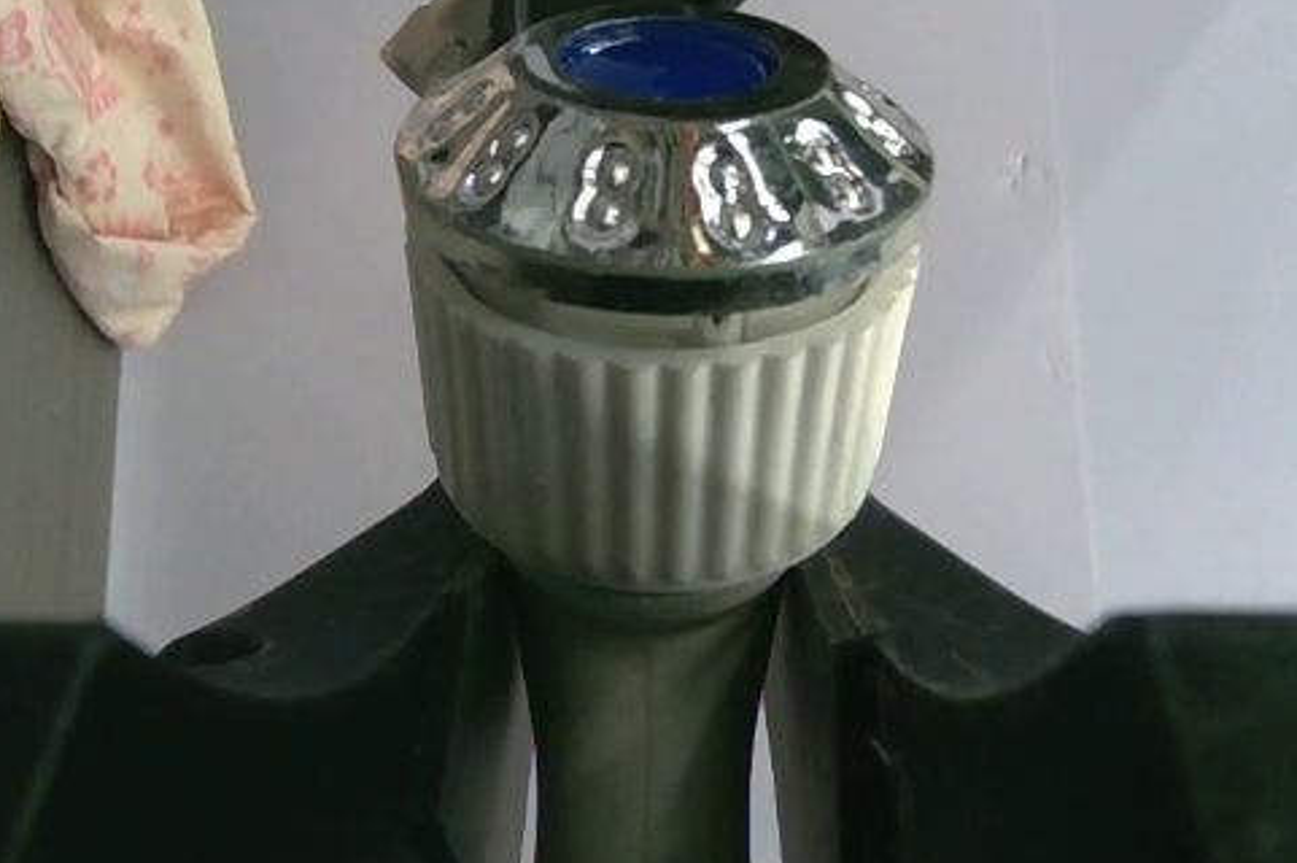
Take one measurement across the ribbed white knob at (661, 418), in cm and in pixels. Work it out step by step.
True size ≈ 3.5 cm
Edge pixels: (427, 415), (885, 422)
Apparent size = √((885 − 427)² + (422 − 415)²) = 458 px
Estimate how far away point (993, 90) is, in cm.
75.8
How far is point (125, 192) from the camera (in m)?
0.613
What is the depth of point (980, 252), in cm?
73.6
